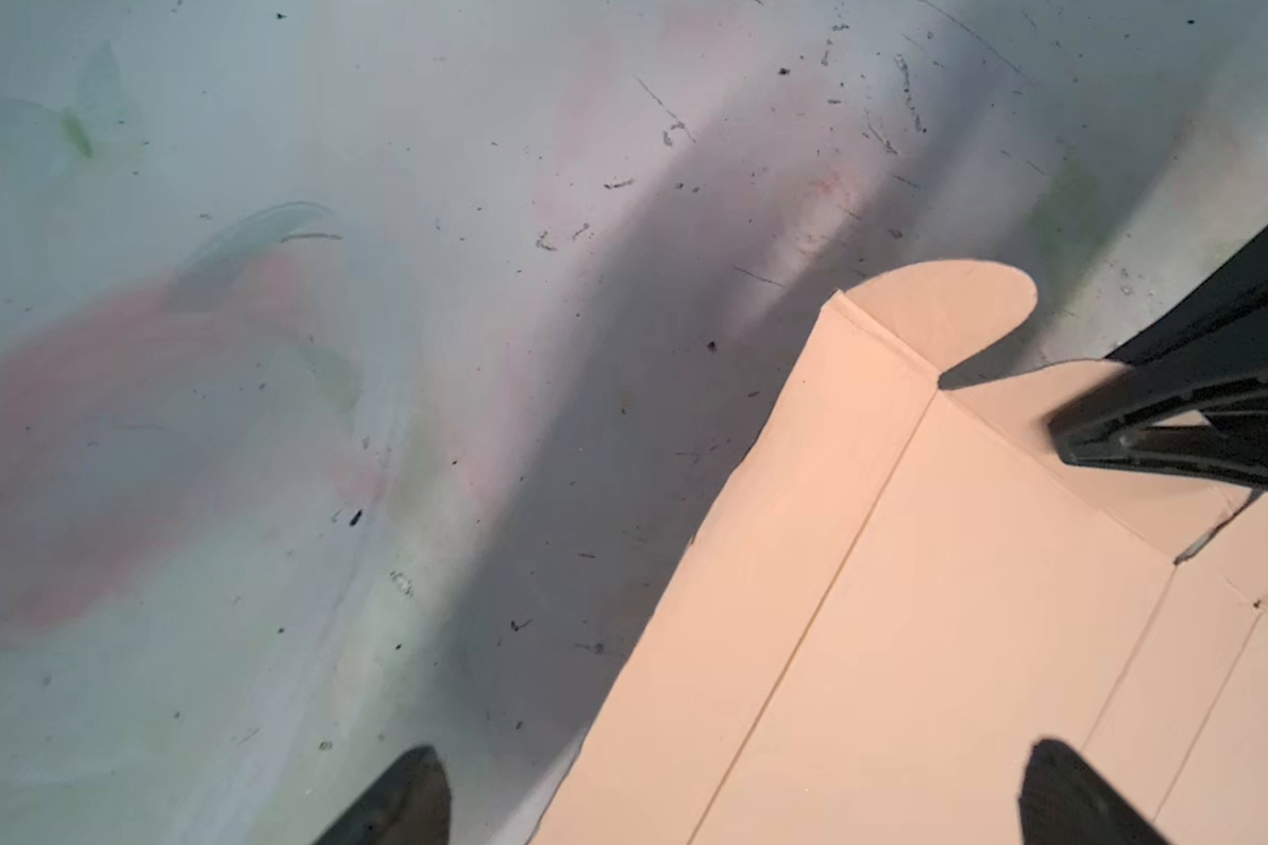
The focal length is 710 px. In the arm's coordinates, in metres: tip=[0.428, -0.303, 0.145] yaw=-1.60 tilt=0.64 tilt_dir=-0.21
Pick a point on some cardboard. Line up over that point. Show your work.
Cardboard: at (930, 597)
Going straight down, the gripper lands at: (681, 651)
Error right in the image ≈ 0.067 m
Error up in the image ≈ 0.007 m
Image right, in the arm's axes = (cos(yaw), sin(yaw)) = (cos(-1.60), sin(-1.60)) = (-0.029, -1.000)
Image up, in the arm's axes = (-sin(yaw), cos(yaw)) = (1.000, -0.029)
Move = error right · image right + error up · image up = 0.067 · (-0.029, -1.000) + 0.007 · (1.000, -0.029) = (0.005, -0.067) m
New position = tip + move = (0.428, -0.303) + (0.005, -0.067) = (0.433, -0.370) m
Length of the move = √(0.005² + (-0.067)²) = 0.067 m
Lined up already (within 0.02 m)? 0.067 ≥ 0.02, so no
